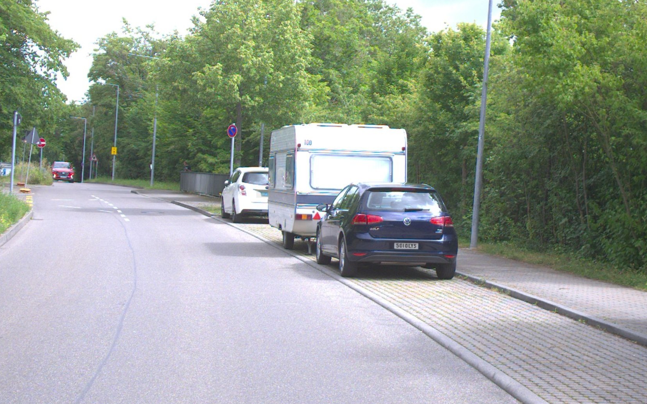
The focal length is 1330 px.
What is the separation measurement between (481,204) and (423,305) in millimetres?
15924

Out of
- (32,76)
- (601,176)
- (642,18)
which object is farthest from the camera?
(32,76)

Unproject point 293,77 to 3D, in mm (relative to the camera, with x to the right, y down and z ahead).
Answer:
(-1006, -4079, 43901)

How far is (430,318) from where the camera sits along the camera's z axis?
14.7 metres

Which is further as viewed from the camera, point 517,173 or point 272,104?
point 272,104

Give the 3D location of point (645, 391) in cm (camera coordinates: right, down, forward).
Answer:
(242, 141, 1006)

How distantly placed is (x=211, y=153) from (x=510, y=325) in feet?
183

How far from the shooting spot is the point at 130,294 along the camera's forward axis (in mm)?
17336

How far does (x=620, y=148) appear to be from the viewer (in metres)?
21.4

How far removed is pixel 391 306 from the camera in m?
16.2

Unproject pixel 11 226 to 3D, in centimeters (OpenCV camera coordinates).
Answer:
(-648, 50, 2762)

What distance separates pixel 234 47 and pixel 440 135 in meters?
13.0

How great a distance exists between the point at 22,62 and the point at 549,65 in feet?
159

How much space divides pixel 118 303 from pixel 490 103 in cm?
1458

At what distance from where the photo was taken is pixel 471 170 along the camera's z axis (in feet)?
111

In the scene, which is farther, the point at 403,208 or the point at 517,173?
the point at 517,173

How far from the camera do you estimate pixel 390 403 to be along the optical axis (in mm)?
9360

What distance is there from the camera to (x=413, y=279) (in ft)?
67.0

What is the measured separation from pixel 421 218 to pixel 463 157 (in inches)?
542

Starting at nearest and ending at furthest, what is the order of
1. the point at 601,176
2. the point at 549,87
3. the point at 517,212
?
the point at 549,87
the point at 601,176
the point at 517,212

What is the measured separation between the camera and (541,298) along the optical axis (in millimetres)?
17027

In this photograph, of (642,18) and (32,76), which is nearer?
(642,18)

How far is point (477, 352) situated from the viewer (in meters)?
11.9
